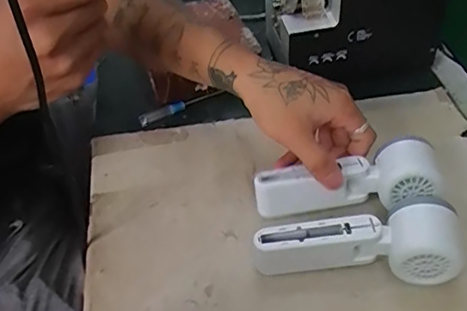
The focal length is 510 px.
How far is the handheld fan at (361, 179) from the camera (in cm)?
46.0
